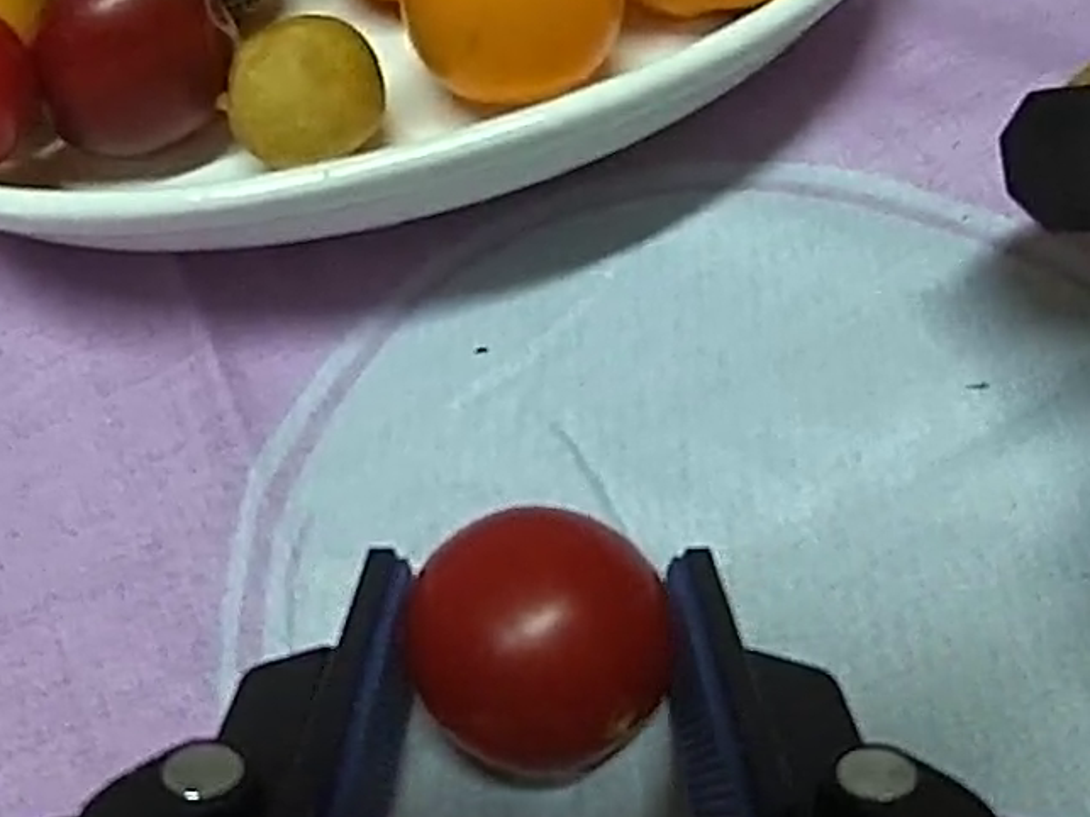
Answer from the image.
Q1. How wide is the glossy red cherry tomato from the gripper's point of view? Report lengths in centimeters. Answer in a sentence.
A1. That'd be about 2.9cm.

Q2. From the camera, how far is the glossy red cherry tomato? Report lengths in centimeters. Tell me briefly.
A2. Maybe 10.1cm.

